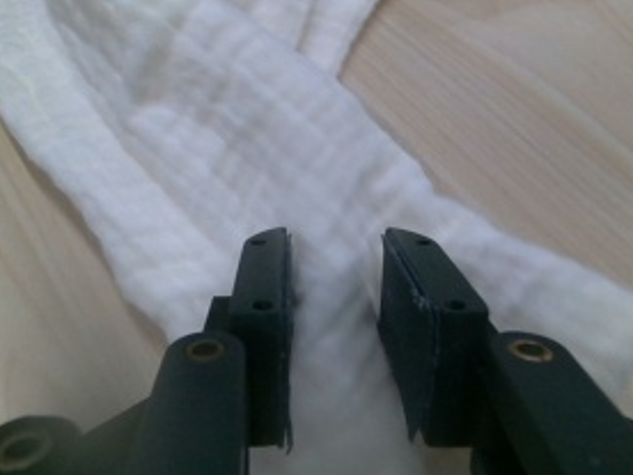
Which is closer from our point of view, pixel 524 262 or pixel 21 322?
pixel 524 262

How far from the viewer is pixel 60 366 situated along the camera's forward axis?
0.383 feet

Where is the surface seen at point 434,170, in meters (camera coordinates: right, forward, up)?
(0.031, 0.135, 0.018)

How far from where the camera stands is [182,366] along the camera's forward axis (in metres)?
0.064

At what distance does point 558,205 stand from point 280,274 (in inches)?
3.29

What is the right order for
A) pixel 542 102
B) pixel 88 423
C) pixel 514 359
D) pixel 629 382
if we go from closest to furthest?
pixel 514 359
pixel 629 382
pixel 88 423
pixel 542 102

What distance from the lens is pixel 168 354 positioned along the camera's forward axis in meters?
0.066

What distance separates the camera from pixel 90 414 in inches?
4.39

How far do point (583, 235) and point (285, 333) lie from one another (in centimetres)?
8.9

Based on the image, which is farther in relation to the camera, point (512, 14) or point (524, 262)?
point (512, 14)

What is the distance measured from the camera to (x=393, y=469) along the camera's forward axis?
0.082 m

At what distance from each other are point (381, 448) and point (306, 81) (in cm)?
8.5

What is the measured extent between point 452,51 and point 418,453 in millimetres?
119

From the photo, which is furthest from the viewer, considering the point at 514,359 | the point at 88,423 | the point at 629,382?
the point at 88,423

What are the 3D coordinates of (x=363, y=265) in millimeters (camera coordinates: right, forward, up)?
(9, 103, -6)

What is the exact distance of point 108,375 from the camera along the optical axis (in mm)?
115

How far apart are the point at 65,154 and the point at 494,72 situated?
124 mm

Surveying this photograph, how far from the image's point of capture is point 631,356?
0.295 ft

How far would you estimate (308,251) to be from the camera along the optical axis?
0.344 ft

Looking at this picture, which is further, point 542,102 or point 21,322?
point 542,102

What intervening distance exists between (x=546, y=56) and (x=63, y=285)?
152 millimetres

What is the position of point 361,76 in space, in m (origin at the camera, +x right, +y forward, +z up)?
(0.013, 0.152, 0.049)

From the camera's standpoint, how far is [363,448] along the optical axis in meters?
0.083
